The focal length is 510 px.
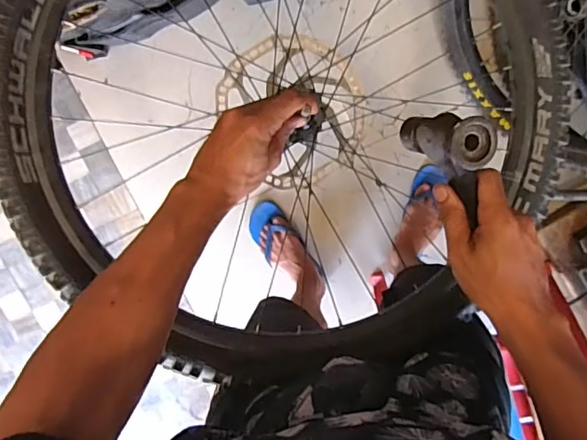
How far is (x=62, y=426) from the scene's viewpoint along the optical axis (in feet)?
1.18

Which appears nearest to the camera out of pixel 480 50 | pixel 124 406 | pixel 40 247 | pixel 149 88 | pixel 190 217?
pixel 124 406

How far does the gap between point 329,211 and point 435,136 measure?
922 mm

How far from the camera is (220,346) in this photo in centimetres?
65.7

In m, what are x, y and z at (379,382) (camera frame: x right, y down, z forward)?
(0.090, 0.164, 0.536)

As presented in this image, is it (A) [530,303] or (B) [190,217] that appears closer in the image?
(A) [530,303]

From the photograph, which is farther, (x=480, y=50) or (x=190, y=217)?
(x=480, y=50)

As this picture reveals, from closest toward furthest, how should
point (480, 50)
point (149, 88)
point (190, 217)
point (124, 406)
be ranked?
point (124, 406), point (190, 217), point (480, 50), point (149, 88)

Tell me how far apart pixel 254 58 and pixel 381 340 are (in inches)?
15.48

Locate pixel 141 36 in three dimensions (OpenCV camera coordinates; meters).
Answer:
(-0.346, -0.424, 1.161)

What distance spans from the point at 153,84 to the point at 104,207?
338 mm

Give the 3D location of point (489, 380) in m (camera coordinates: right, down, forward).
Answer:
(0.218, 0.175, 0.573)

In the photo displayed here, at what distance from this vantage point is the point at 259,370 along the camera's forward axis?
0.66m

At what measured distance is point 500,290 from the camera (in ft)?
1.40

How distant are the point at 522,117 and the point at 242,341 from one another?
45.1 centimetres

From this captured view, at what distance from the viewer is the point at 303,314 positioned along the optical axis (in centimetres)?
95.4

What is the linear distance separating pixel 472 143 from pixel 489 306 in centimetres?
14.0

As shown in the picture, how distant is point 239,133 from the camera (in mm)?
474

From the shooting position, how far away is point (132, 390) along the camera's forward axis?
0.41 m

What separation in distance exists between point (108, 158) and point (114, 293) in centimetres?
99.7

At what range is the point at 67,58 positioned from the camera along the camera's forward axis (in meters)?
1.22

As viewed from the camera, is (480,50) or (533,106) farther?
(480,50)

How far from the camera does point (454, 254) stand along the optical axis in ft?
1.49
